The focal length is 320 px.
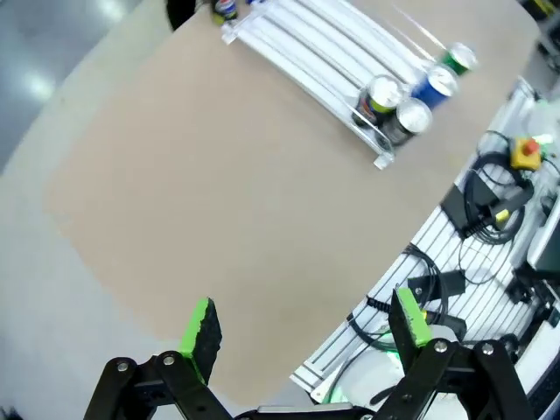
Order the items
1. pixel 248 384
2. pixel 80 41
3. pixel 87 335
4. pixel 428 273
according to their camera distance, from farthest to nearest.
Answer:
1. pixel 80 41
2. pixel 87 335
3. pixel 428 273
4. pixel 248 384

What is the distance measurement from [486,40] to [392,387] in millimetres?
761

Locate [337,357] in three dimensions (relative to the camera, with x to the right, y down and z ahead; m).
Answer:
(0.128, 0.318, 0.645)

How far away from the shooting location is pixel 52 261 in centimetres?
136.6

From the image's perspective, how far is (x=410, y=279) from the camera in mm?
660

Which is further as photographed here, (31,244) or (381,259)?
(31,244)

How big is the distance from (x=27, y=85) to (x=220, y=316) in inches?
79.45

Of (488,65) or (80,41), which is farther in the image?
(80,41)

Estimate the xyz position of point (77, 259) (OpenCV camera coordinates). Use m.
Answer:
(-1.021, 0.231, 1.365)

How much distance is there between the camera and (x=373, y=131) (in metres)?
0.515

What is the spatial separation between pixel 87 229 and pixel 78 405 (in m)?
1.565

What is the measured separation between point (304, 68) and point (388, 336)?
0.574 metres

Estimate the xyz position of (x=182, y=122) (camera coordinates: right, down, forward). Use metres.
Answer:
(-0.171, -0.160, 0.524)

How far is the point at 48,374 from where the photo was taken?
132.7 cm

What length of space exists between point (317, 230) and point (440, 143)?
28.6 centimetres

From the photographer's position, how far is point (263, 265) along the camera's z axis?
51.8 centimetres

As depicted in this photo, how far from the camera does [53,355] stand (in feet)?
4.383

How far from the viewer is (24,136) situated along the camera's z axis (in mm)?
1411

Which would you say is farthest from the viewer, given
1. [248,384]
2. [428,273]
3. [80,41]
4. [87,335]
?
[80,41]

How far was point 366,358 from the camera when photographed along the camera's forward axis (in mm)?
624

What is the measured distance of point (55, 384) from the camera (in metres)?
1.324

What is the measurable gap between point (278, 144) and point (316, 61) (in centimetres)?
17.2

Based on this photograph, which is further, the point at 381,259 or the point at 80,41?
the point at 80,41
